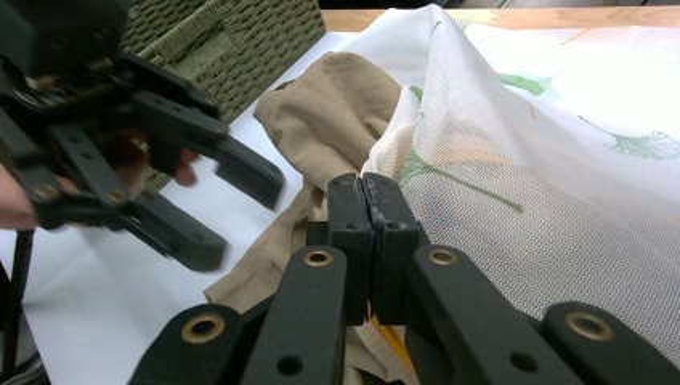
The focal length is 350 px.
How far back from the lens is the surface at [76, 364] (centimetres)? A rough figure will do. Its depth is about 28 centimetres.
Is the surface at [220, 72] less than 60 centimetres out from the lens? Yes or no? Yes
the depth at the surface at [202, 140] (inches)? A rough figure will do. That's 7 inches.
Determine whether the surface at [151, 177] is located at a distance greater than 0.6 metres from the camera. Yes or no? No
